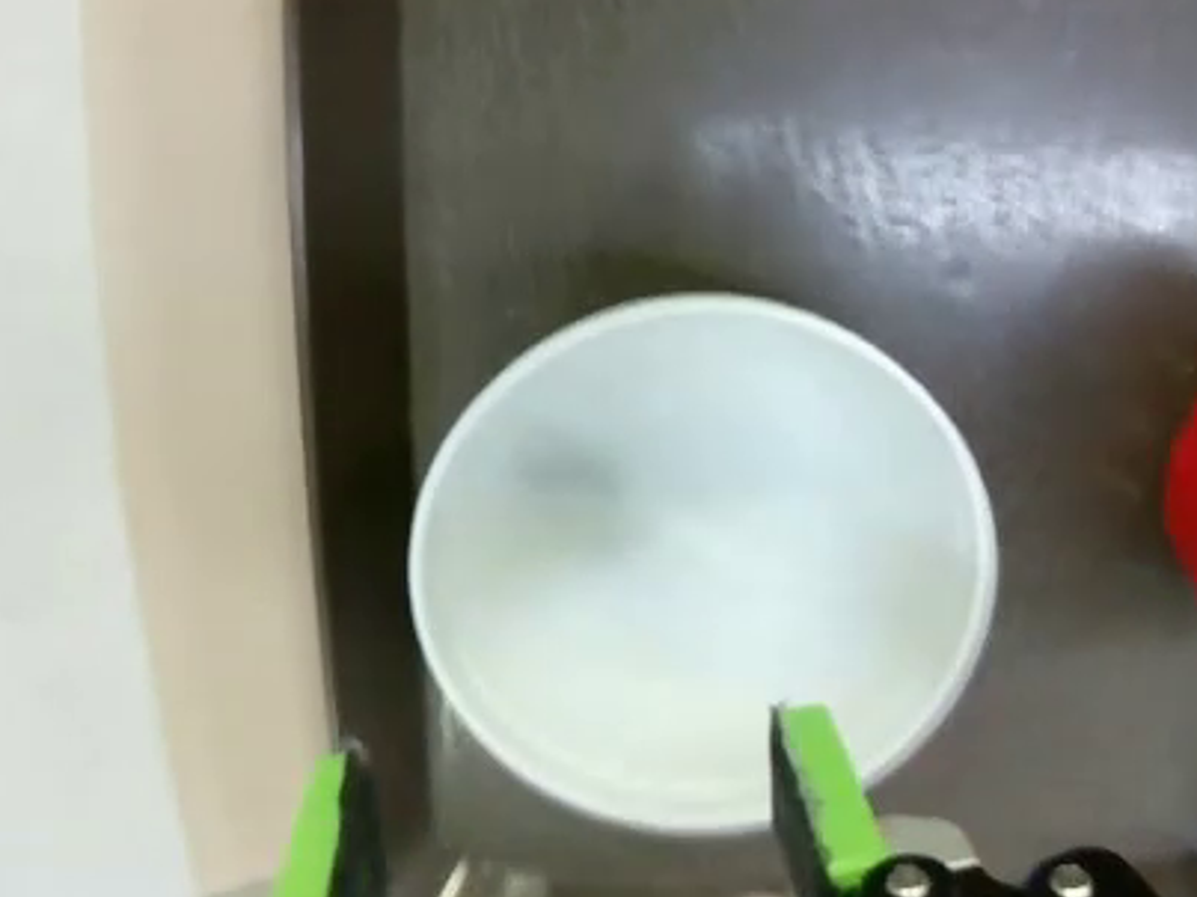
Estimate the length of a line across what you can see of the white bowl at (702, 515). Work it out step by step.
Real span ≈ 11.2 cm
Opposite edges: (430, 672), (970, 453)
Apparent span = √((970 − 430)² + (672 − 453)²) = 583 px
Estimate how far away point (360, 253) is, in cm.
23.3
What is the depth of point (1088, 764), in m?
0.256
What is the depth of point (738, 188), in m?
0.230
